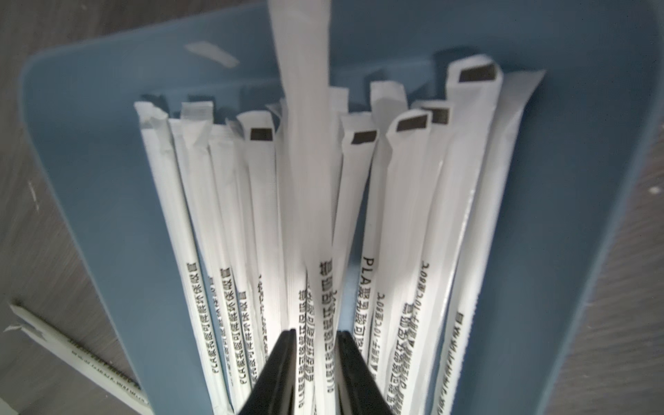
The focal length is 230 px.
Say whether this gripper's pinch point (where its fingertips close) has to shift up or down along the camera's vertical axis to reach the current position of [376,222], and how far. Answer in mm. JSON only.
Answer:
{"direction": "up", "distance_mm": 45}

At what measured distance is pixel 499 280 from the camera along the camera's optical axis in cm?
9.6

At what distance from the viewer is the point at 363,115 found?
0.293 ft

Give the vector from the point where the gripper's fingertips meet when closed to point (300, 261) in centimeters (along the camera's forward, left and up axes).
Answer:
(1.7, 1.1, 2.7)

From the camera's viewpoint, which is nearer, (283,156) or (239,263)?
(283,156)

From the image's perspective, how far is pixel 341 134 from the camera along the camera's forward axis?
0.296 ft

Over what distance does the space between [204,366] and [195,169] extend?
0.406 feet

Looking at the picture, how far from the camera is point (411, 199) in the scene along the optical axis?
92 mm

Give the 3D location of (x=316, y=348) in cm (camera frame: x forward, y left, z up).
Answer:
(11.3, 0.3, -6.3)

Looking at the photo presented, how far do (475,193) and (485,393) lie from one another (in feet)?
0.30

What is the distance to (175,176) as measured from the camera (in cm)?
11.2

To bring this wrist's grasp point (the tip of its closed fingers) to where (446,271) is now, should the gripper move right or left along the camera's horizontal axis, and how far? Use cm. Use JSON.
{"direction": "right", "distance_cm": 5.2}

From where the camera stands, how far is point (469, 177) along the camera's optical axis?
0.278 feet

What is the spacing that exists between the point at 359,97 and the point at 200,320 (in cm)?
14.4

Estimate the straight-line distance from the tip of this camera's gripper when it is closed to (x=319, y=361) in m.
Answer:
0.03

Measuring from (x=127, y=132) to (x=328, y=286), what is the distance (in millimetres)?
112

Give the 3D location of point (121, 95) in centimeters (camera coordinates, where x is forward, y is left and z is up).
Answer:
(9.4, 8.2, 4.3)

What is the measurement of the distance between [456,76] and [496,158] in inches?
1.17

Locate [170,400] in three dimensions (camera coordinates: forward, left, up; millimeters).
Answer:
(142, 93, -109)

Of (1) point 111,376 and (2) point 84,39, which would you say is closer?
(2) point 84,39

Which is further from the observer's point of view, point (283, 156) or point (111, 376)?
point (111, 376)

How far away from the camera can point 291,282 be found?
0.12 m

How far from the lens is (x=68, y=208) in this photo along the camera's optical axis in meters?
0.09

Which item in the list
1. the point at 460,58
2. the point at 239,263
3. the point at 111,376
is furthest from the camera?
the point at 111,376

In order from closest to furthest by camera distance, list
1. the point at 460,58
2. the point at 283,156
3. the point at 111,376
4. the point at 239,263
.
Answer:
1. the point at 460,58
2. the point at 283,156
3. the point at 239,263
4. the point at 111,376

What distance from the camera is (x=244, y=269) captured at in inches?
4.83
